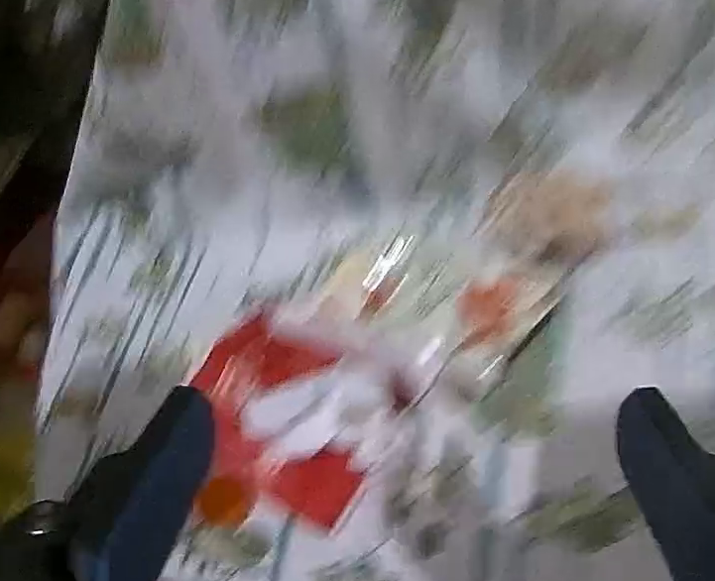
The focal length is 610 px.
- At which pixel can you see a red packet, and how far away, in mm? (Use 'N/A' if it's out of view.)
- (288, 425), 301 mm
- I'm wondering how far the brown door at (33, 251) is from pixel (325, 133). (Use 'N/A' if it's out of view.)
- N/A
